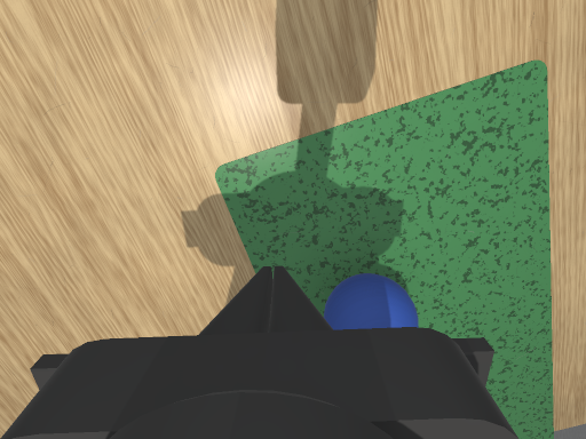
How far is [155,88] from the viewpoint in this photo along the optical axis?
0.679 ft

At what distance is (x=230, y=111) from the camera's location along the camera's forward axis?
21.5 centimetres

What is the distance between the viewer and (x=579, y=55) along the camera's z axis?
0.214 meters

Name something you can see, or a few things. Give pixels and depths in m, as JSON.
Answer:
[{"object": "ball", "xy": [370, 304], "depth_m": 0.213}]

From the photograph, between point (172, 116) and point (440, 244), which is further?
point (440, 244)

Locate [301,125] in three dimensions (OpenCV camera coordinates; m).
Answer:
(0.006, -0.063, 0.220)

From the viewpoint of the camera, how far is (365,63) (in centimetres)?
20.8

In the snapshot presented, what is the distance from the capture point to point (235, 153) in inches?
8.85

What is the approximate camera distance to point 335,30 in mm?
200

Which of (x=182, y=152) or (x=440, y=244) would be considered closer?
(x=182, y=152)

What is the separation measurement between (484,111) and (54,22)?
271 millimetres

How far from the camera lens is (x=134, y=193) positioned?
0.759ft

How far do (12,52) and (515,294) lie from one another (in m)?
0.399

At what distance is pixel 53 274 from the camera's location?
0.825 ft

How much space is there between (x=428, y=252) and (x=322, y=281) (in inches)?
3.42

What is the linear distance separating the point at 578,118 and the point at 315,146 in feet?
0.601

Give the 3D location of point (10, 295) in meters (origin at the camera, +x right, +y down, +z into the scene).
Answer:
(-0.218, 0.059, 0.256)

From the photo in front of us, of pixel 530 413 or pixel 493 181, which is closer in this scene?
pixel 493 181
